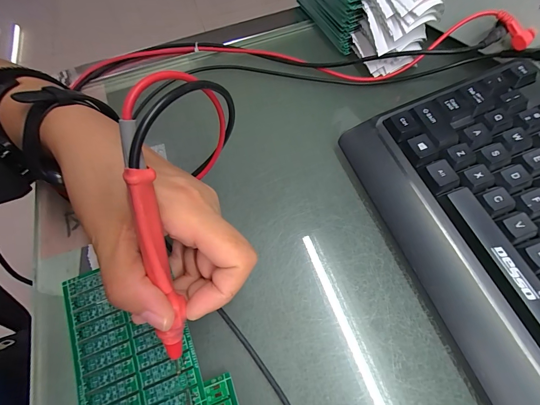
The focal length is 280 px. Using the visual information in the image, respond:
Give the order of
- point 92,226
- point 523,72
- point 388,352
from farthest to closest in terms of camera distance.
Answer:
1. point 523,72
2. point 388,352
3. point 92,226

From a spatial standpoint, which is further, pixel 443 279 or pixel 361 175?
pixel 361 175

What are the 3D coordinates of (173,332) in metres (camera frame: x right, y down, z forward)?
(-0.050, 0.068, 0.149)

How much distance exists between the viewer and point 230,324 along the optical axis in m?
0.185

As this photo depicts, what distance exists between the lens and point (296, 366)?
0.176 meters

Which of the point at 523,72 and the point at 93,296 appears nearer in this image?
the point at 93,296

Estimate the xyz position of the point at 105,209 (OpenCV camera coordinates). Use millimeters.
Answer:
(-80, 4, 139)

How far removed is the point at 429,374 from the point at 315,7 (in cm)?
34.3

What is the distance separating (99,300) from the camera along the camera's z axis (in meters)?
0.186

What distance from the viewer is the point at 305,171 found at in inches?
9.43

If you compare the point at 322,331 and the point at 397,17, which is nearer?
the point at 322,331

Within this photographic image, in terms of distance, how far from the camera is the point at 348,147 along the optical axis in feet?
0.764

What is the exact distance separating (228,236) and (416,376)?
0.469 feet

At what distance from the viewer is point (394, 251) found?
0.204 m

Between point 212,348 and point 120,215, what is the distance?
105 mm

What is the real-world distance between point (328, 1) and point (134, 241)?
0.918ft

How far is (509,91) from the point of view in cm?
21.1

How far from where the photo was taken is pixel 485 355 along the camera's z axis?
0.163 m

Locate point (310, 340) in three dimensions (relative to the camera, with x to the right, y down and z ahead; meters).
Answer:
(0.026, 0.088, 0.181)

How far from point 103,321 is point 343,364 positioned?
15.4 centimetres

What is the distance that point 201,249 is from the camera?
0.140 m

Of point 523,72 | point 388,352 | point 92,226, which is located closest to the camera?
point 92,226

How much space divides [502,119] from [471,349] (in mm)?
158
